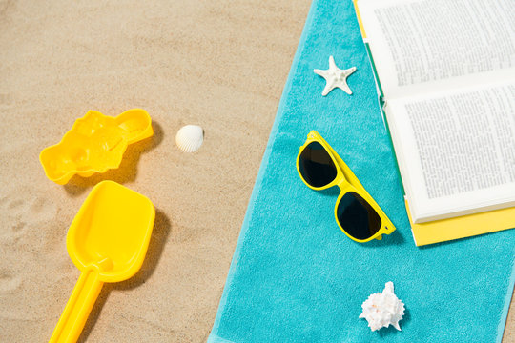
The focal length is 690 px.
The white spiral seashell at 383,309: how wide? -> 5.2 cm wide.
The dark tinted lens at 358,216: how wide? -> 5.4 cm wide.
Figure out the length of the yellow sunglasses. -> Looks like 13.8 cm.
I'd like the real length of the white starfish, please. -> About 5.2 cm, I think.
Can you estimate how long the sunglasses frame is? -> It comes to about 13.8 cm.
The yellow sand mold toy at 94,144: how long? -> About 14.0 cm.
